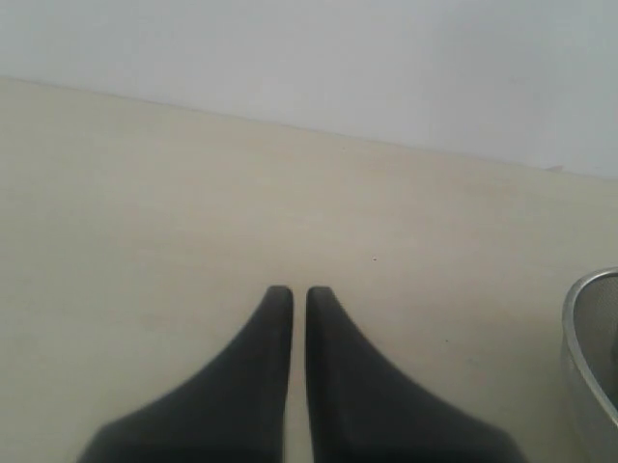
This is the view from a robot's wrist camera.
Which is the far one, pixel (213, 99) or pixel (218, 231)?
pixel (213, 99)
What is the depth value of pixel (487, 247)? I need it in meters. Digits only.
0.480
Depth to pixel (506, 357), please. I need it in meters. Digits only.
0.358
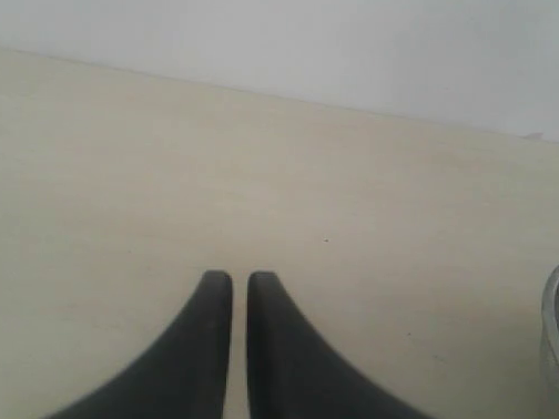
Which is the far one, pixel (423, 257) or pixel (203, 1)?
pixel (203, 1)
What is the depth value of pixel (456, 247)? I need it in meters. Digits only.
0.464
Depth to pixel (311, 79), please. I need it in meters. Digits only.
0.629
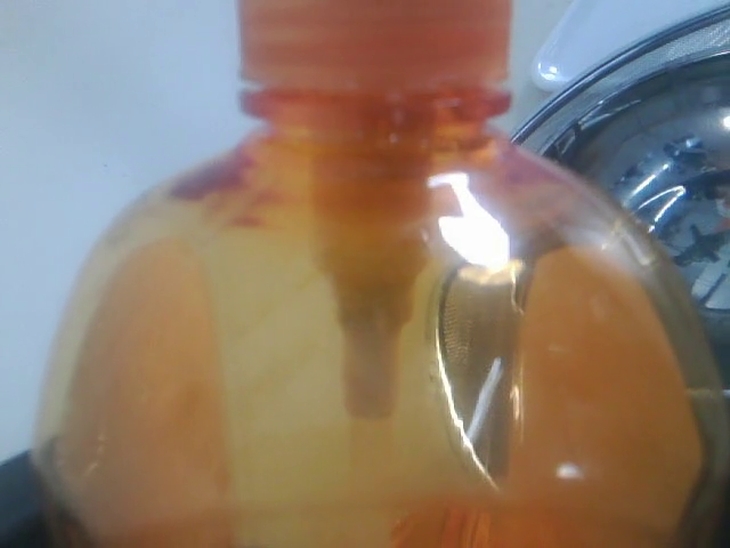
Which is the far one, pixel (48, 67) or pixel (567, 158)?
pixel (48, 67)
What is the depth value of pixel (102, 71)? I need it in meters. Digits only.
0.412
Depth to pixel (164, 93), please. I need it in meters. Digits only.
0.445
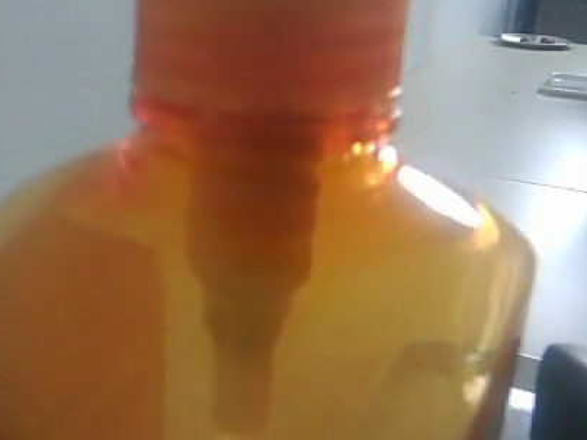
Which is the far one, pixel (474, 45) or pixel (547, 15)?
pixel (547, 15)
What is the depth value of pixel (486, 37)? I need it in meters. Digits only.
1.834
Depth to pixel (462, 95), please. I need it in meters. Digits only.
1.176
